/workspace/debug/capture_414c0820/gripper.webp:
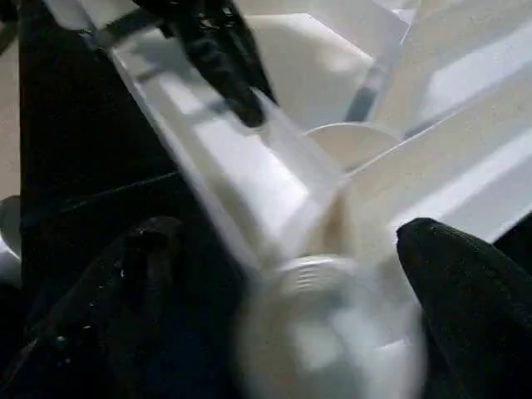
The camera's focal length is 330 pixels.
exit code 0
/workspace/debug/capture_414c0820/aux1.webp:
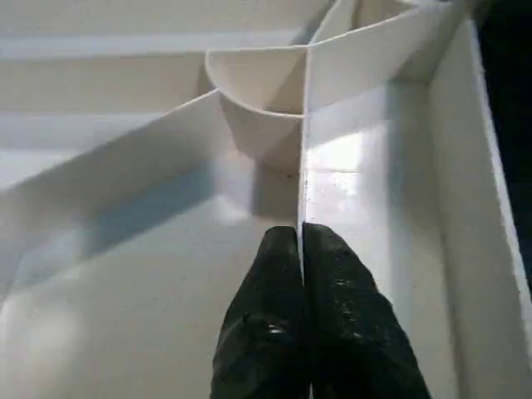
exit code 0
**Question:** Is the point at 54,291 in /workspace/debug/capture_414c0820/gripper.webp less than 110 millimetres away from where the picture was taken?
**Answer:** no

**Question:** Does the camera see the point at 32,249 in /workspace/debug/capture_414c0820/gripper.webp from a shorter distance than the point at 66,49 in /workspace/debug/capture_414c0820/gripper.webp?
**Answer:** yes

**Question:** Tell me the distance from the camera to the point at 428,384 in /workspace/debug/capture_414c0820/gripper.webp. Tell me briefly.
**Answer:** 136 millimetres.

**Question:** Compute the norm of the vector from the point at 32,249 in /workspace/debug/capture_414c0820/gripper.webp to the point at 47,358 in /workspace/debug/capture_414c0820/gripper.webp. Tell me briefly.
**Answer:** Straight line: 148 millimetres.

